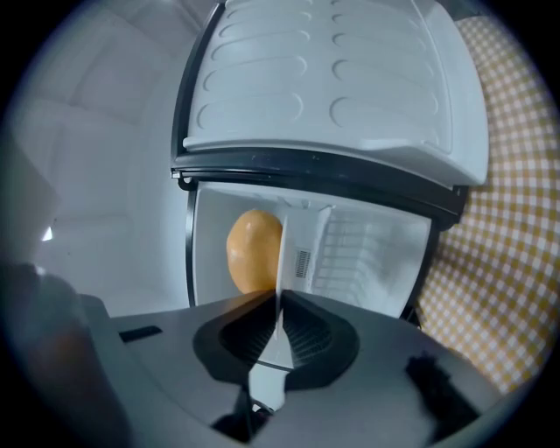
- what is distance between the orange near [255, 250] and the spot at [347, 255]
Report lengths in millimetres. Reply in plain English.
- Straight-line distance, the orange near [255, 250] to the spot at [347, 255]: 348 mm.
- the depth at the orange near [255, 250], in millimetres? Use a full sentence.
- The orange near [255, 250] lies at roughly 115 mm from the camera.
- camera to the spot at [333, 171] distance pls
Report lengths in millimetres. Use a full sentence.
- Along the camera's viewing axis, the spot at [333, 171] is 125 mm out.
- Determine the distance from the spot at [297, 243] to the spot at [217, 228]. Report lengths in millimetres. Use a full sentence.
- Taking depth into account, the spot at [297, 243] and the spot at [217, 228] are 229 mm apart.
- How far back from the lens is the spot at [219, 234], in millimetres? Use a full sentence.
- The spot at [219, 234] appears at a camera distance of 281 mm.
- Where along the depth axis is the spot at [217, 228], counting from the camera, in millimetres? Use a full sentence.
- Seen from the camera, the spot at [217, 228] lies at a depth of 272 mm.
